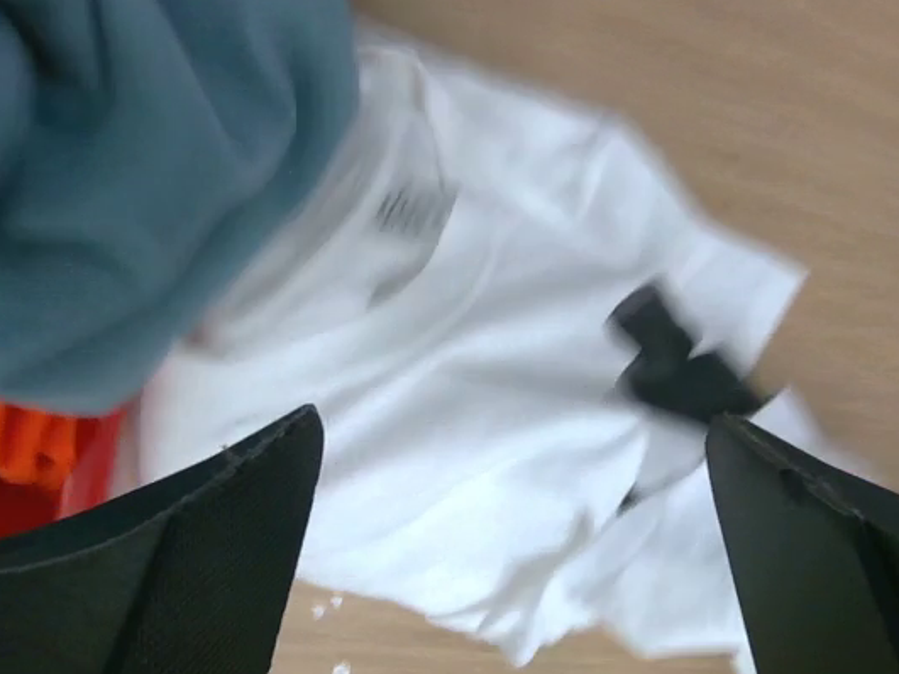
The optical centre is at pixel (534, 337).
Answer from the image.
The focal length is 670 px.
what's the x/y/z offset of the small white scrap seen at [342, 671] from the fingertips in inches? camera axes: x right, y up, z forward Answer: (-3.9, -6.3, 8.0)
